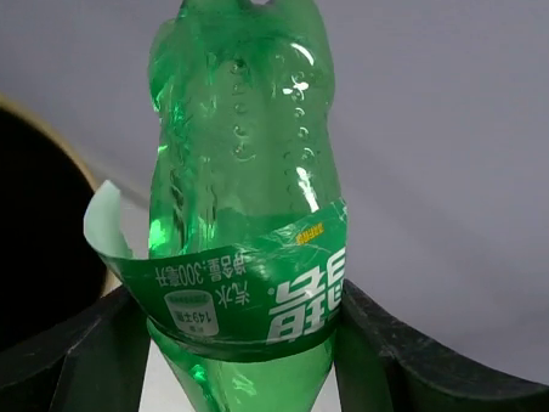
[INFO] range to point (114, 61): 55 cm.
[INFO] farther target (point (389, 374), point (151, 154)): Point (151, 154).
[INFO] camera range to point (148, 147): 65 cm.
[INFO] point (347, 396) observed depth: 12 cm.
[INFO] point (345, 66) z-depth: 54 cm.
